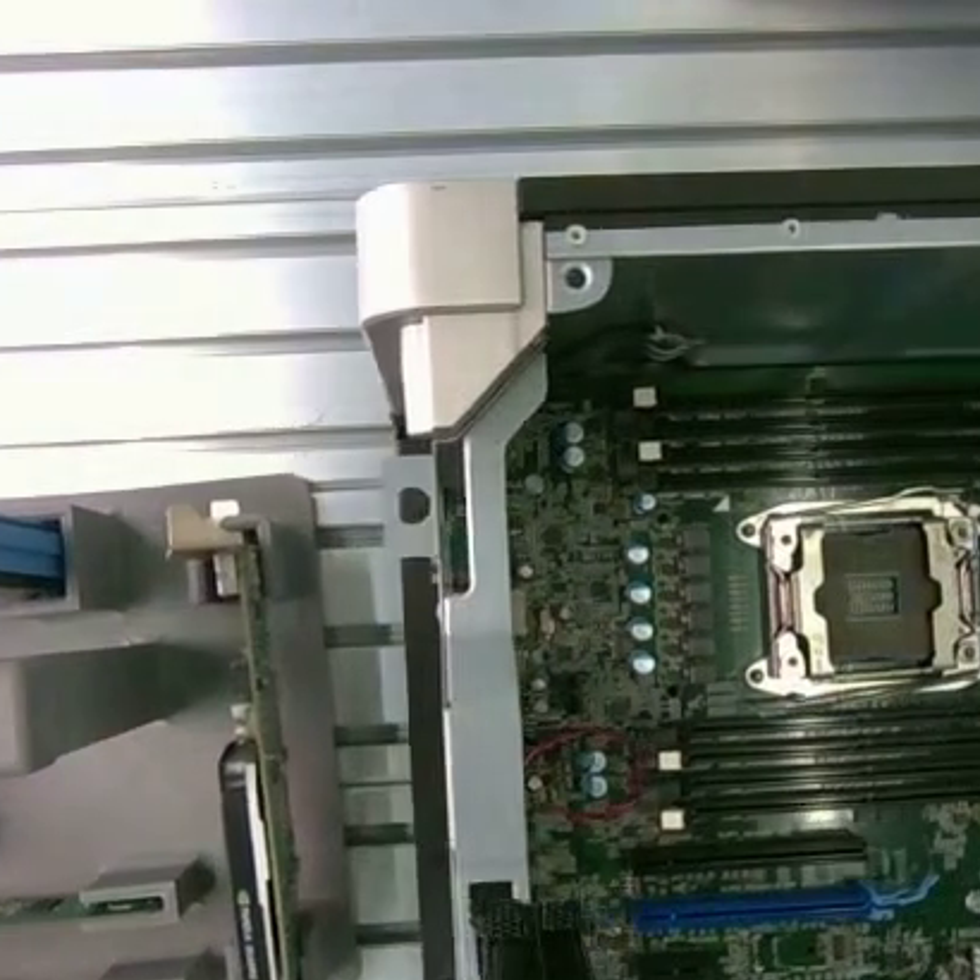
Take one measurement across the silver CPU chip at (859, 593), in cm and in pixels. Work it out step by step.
Actual span ≈ 8.2 cm
Edges: (768, 600), (977, 586)
Apparent span = √((977 − 768)² + (600 − 586)²) = 209 px
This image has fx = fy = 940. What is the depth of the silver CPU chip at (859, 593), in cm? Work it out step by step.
Distance = focal length × actual span / apparent span = 940 × 8.2 / 209 = 36.9 cm
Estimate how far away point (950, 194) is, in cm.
21.5
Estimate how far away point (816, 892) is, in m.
0.358
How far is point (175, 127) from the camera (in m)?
0.380
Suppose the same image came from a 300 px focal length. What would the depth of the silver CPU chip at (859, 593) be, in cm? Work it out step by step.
Distance = focal length × actual span / apparent span = 300 × 8.2 / 209 = 11.8 cm
